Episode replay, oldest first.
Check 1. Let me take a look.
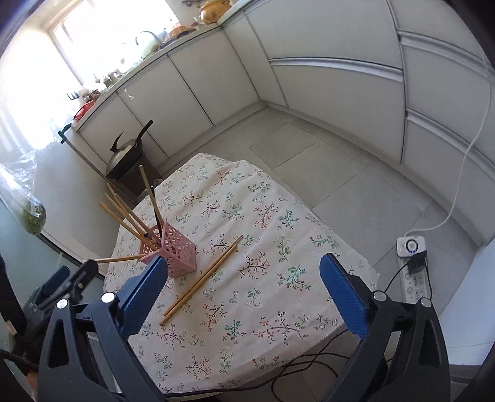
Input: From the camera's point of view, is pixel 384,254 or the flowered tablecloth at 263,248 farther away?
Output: Pixel 384,254.
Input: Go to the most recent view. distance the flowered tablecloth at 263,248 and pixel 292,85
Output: 33in.
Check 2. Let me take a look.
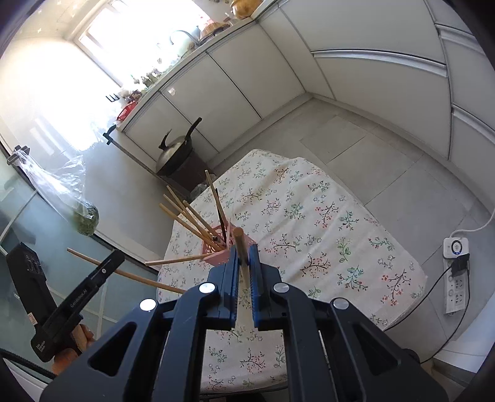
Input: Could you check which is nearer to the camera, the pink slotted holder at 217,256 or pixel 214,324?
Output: Pixel 214,324.
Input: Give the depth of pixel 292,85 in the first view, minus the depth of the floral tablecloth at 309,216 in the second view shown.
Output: 16in.
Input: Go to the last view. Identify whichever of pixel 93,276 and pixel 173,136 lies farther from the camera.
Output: Pixel 173,136.
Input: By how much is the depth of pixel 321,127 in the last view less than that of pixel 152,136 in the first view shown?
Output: 7in.
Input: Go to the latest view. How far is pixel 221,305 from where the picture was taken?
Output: 3in.
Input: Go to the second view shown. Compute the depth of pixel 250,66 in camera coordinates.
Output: 40in.
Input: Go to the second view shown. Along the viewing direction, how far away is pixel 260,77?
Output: 43in.
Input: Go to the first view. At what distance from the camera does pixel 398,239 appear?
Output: 15in.
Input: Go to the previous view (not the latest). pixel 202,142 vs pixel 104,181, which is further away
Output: Pixel 202,142.
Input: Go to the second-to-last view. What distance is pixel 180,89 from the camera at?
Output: 41in.
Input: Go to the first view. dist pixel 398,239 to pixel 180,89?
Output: 54in.
